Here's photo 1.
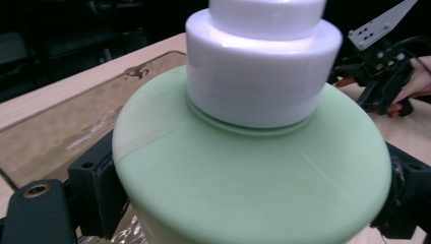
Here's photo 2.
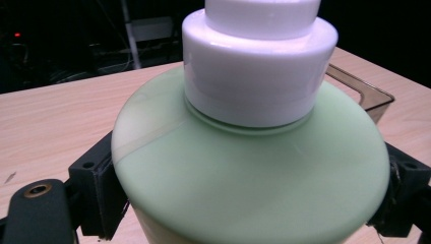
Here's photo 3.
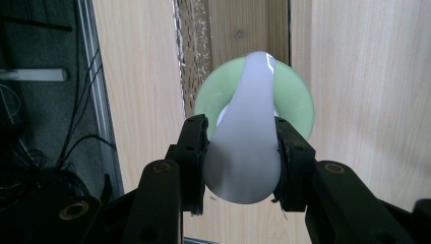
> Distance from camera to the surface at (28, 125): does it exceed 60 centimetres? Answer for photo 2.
No.
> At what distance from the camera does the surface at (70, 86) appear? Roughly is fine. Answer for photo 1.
41 centimetres.
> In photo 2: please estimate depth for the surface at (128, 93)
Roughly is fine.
40 centimetres.
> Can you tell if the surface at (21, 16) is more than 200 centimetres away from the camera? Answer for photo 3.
No.
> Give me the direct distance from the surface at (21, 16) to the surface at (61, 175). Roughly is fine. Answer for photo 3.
97 centimetres.
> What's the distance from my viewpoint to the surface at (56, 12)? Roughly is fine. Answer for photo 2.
128 centimetres.
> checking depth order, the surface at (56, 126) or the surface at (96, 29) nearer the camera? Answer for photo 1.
The surface at (56, 126).
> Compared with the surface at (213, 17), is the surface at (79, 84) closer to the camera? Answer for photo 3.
No.
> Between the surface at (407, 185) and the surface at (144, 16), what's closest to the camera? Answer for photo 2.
The surface at (407, 185).
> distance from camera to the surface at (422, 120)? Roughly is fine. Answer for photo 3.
32 centimetres.
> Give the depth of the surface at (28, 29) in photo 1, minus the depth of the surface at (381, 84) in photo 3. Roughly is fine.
69 centimetres.
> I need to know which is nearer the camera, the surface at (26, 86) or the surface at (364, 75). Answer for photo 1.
The surface at (364, 75).
